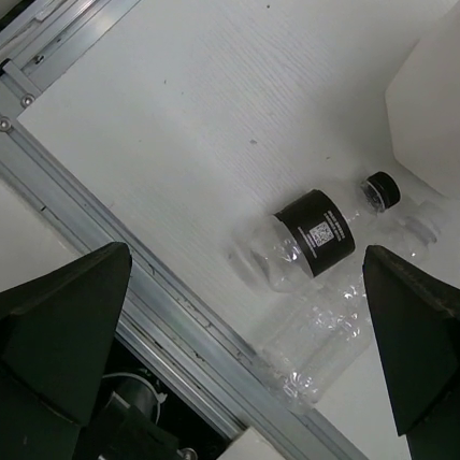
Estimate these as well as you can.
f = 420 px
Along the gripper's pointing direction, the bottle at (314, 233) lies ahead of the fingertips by 11.0 centimeters.
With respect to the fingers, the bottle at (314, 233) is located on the right.
